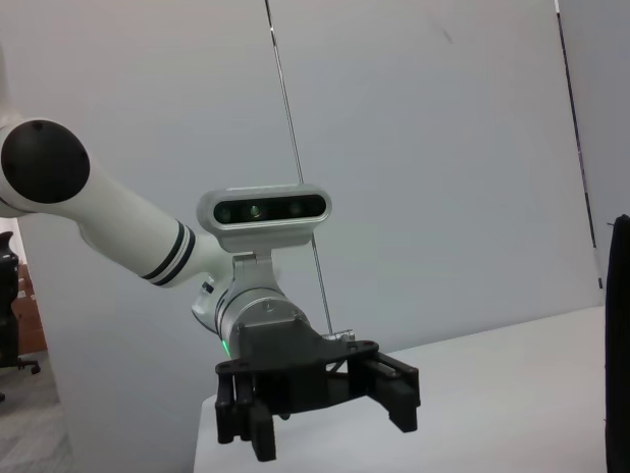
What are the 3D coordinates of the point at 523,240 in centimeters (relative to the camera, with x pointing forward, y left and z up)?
(92.9, -31.3, -0.5)

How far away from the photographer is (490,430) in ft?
1.987

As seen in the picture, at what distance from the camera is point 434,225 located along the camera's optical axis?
0.911 m

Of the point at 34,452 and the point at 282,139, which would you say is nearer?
the point at 282,139

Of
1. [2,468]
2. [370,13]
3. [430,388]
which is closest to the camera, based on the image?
[430,388]

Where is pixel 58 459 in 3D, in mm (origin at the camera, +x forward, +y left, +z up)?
(2124, 873, -760)

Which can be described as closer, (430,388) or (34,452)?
(430,388)

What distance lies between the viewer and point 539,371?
2.422ft

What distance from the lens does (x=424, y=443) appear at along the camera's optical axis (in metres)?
0.604

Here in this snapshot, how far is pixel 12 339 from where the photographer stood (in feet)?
10.729

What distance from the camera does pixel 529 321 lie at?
947 mm

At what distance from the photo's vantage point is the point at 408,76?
884mm

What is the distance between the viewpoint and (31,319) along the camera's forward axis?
367.0 centimetres

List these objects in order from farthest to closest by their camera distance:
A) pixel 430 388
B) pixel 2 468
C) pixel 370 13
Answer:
pixel 2 468, pixel 370 13, pixel 430 388

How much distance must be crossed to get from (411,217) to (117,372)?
478 millimetres

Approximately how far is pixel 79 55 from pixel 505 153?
61.1 centimetres

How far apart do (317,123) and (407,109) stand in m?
0.131

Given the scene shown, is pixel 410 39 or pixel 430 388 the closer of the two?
pixel 430 388

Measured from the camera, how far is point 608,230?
90.9cm

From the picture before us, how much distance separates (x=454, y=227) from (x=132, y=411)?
53.9cm

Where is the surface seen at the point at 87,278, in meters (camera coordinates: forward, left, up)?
(0.872, 0.319, -0.059)

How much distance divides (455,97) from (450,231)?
195 mm

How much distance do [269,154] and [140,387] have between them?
0.383 m
